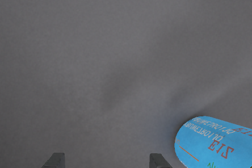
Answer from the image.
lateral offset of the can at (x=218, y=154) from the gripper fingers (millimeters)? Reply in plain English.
The left/right gap between the gripper fingers and the can at (x=218, y=154) measures 98 mm right.
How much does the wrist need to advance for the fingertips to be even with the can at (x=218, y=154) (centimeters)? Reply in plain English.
Moving straight along its axis, the tool tip reaches the level of the can at (x=218, y=154) after 1.3 cm.
